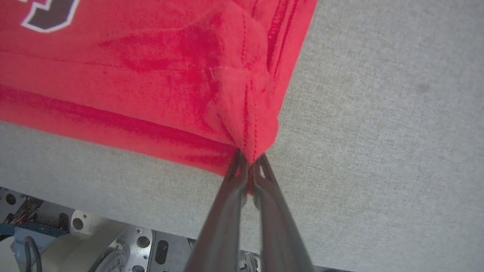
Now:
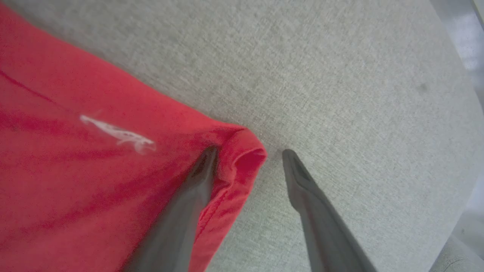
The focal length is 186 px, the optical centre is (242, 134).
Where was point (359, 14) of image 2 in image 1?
out of view
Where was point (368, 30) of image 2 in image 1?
out of view
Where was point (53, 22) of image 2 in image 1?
out of view
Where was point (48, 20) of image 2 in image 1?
out of view
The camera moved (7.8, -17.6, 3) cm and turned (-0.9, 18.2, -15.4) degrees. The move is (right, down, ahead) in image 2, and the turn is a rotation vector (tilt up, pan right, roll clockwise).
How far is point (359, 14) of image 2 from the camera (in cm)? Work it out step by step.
Same point in image 1: out of view, so can't triangulate
Estimated depth ≈ 11.1 cm
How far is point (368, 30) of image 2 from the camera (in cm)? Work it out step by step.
Same point in image 1: out of view, so can't triangulate
Estimated depth ≈ 11.5 cm
